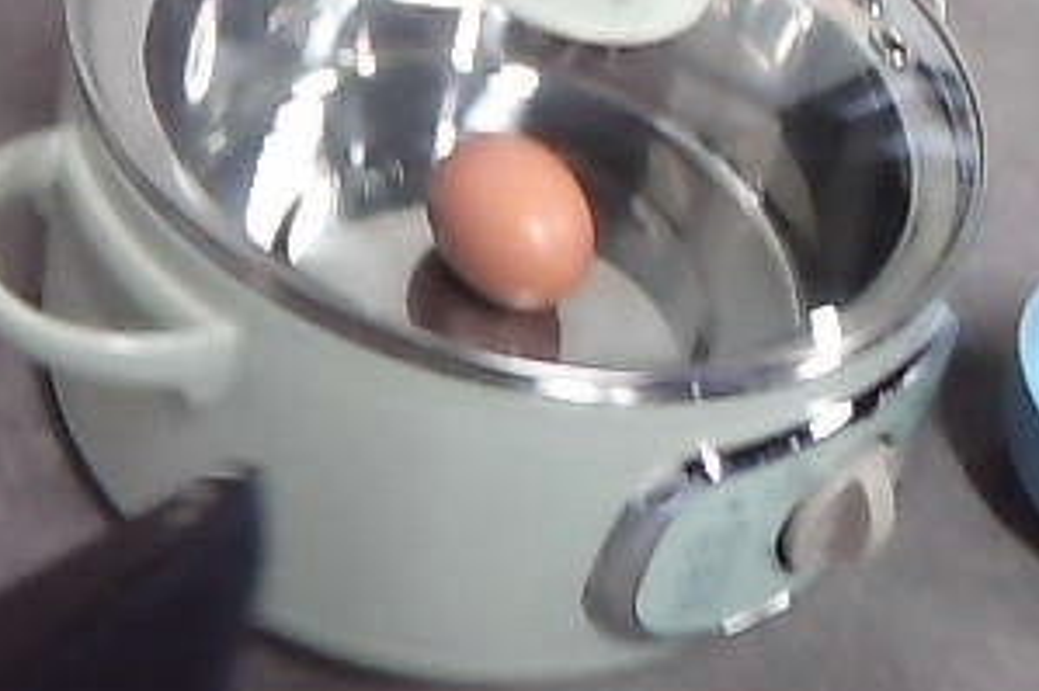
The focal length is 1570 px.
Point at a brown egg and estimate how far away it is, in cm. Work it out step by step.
Pixel: (512, 220)
Edge pixels: (449, 155), (576, 283)
Size in pixels = √((576 − 449)² + (283 − 155)²) = 180 px
Real size ≈ 5.1 cm
Distance = focal length × real size / size in pixels = 1570 × 5.1 / 180 = 44.5 cm
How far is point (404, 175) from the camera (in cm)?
49.4
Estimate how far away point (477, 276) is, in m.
0.446
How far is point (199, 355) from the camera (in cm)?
33.0
